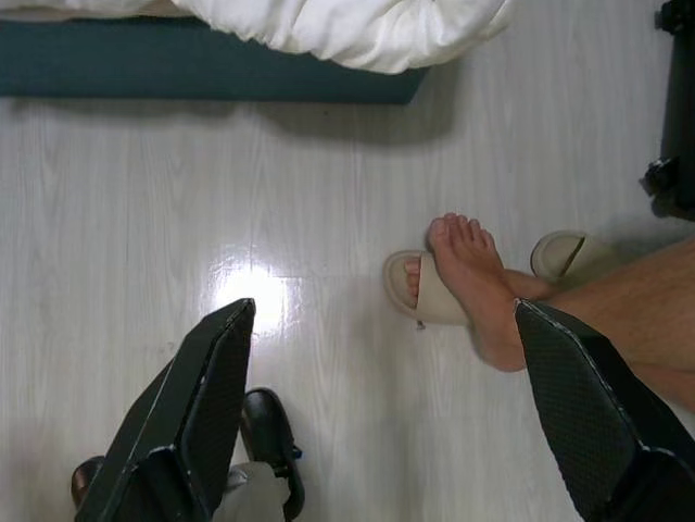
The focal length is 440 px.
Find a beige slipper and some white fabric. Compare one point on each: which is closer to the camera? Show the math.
Beige slipper: at (438, 307), depth ~ 63.3 cm
White fabric: at (373, 35), depth ~ 37.4 cm
Comparison: 37.4 < 63.3
Closer to the camera: white fabric
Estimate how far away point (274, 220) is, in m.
0.687
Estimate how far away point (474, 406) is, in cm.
66.8
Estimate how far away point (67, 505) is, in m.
0.605
